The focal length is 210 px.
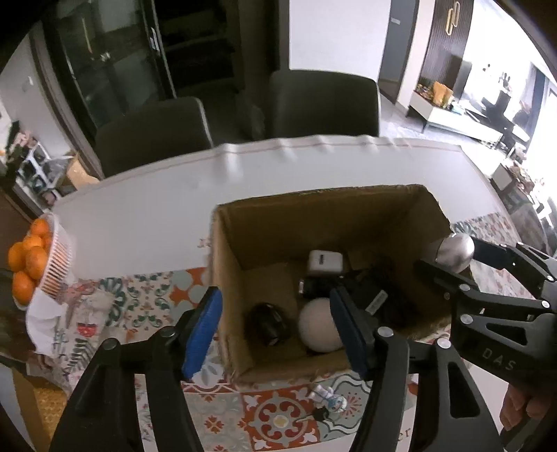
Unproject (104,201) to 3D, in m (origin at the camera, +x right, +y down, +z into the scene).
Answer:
(-0.429, -0.087, 0.405)

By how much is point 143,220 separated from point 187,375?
15.69 inches

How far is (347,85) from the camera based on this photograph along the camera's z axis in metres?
0.528

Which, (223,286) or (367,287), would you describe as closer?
(223,286)

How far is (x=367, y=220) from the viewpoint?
243 mm

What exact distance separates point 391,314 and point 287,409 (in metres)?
0.193

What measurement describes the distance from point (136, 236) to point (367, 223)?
0.398 meters

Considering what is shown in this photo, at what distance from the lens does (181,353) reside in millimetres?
67

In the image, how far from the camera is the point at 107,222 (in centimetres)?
37.4

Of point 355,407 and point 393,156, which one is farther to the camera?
point 393,156

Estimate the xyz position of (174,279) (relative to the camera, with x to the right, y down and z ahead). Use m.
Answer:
(-0.163, 0.069, 0.313)

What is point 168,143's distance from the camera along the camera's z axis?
471 millimetres

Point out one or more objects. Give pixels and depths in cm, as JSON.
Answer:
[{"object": "pale round ball", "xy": [320, 325], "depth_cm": 23.1}, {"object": "white square charger-like block", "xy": [326, 262], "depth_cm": 26.6}]

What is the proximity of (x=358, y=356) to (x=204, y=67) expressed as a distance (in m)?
3.185

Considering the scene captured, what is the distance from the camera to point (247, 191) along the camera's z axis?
1.311 ft

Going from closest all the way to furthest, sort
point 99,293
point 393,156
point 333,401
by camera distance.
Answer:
point 333,401 < point 99,293 < point 393,156

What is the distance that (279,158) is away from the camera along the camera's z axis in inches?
17.59

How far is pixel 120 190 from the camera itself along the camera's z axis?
0.420 m
